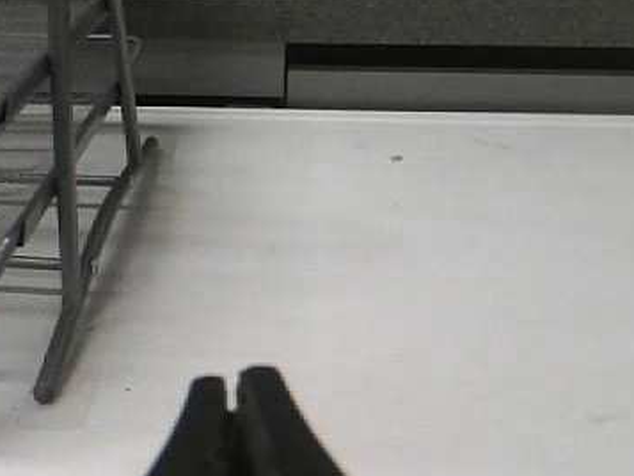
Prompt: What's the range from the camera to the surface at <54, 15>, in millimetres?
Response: I'd say 381 millimetres.

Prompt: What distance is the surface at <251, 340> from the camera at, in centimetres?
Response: About 43.0 centimetres from the camera.

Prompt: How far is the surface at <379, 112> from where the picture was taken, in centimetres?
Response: I'd estimate 68.7 centimetres.

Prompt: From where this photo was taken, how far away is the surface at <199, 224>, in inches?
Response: Its depth is about 20.8 inches.

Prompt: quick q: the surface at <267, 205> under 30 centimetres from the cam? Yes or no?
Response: No

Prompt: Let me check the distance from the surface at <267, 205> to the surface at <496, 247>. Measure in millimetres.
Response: ~141 millimetres

